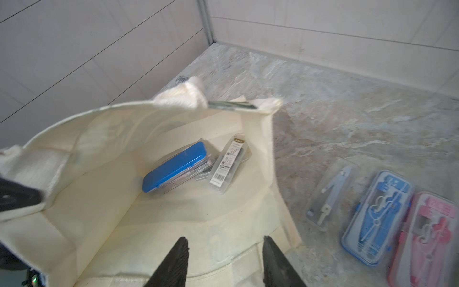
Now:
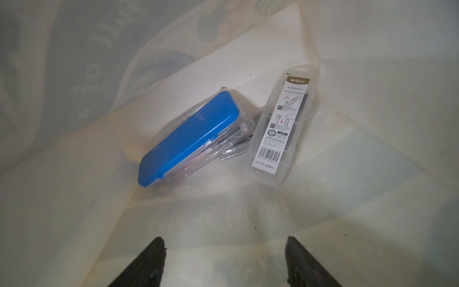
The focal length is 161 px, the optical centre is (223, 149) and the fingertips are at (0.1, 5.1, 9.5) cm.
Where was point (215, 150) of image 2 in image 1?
[191, 173]
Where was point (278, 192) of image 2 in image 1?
[222, 197]
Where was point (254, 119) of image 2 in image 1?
[215, 158]
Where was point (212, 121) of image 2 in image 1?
[192, 157]
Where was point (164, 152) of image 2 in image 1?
[160, 172]
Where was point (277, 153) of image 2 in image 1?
[223, 176]
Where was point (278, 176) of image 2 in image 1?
[222, 188]
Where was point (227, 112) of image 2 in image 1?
[200, 152]
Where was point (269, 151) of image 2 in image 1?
[219, 175]
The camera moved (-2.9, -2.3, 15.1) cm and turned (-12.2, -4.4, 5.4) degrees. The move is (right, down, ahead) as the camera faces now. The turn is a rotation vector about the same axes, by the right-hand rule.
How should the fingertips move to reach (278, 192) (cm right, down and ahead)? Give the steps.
In image 1: (222, 197)
Lens distortion: small
With the camera's turn undone = (222, 197) rotated by (12.2, 4.4, -5.4) degrees = (237, 161)
Disparity in x = 237 - 278 = -41 px
Pixels from centre = 237 - 223 = 14 px
Depth = (focal length · move right - pixels from centre · move ahead) / disparity = (161 · (-2.9) - 14 · 15.1) / (-41) = (-466.9 - 211.4) / (-41) = -678.3 / (-41) = 16.5 cm
Right of the camera ≈ 5.7 cm
Down from the camera ≈ 4.1 cm
Offset = (right, down, depth) - fingertips = (5.7, 4.1, 16.5) - (0.1, 5.1, 9.5) = (5.6, -1.0, 7.0) cm
Between the fingers? no
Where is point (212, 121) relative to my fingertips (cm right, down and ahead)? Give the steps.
In image 1: (192, 157)
Lens distortion: small
With the camera's turn undone = (192, 157) rotated by (12.2, 4.4, -5.4) degrees = (204, 125)
Disparity in x = 204 - 212 = -8 px, too small to triangulate
Depth by eye ≈ 19.5 cm
Right of the camera ≈ -1.3 cm
Down from the camera ≈ -3.2 cm
Offset = (right, down, depth) - fingertips = (-1.3, -3.2, 19.5) - (0.1, 5.1, 9.5) = (-1.4, -8.3, 10.0) cm
Between the fingers? no
